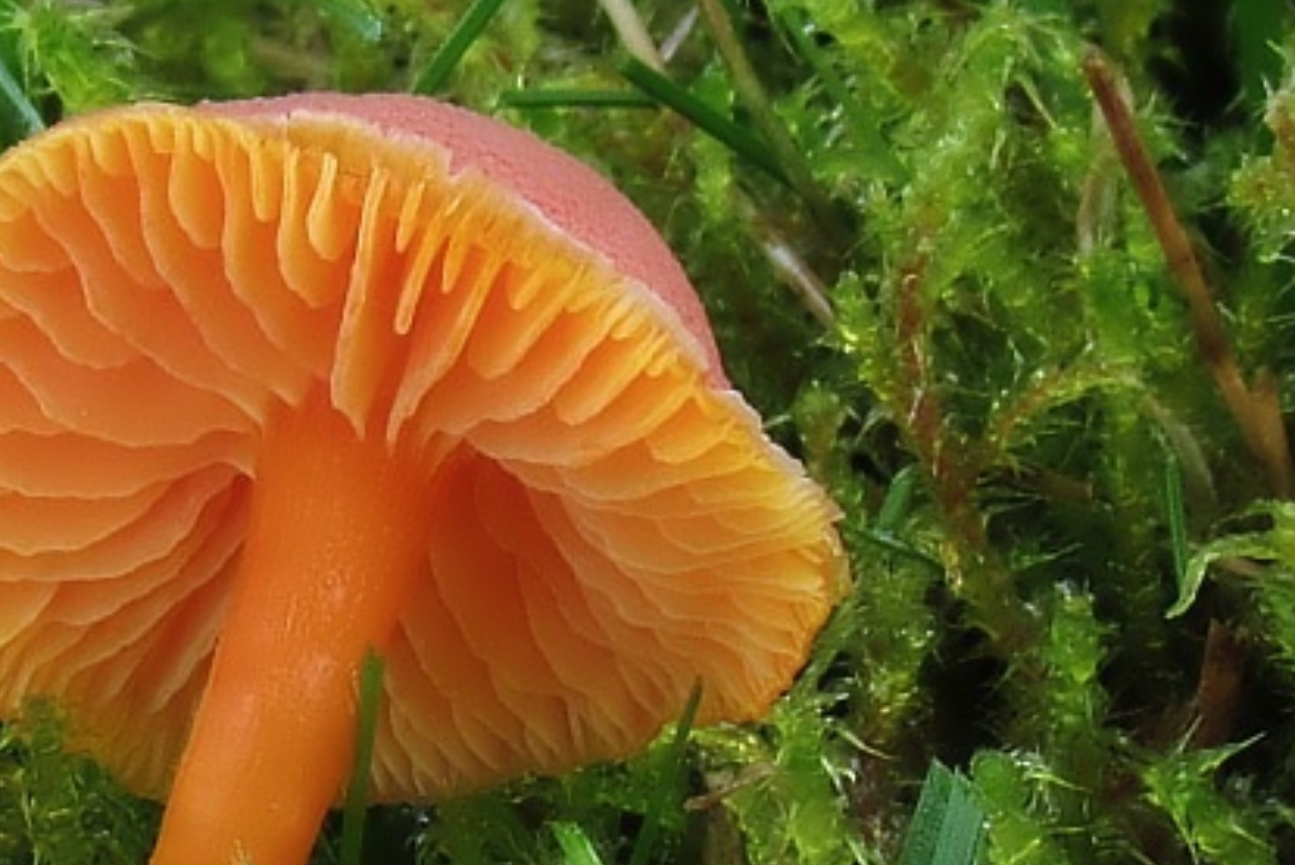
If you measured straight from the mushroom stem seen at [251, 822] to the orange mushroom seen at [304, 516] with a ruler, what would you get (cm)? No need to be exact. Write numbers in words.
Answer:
one centimetre
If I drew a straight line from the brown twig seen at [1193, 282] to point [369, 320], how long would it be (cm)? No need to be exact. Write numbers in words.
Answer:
three centimetres
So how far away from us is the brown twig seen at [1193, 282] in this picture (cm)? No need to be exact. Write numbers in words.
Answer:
eleven centimetres
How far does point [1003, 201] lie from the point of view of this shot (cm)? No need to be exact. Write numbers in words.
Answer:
twelve centimetres
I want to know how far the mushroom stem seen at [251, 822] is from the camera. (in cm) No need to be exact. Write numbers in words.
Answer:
ten centimetres
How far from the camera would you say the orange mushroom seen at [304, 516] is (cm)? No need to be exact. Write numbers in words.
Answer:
ten centimetres
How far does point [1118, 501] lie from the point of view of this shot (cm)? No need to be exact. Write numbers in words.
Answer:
eleven centimetres
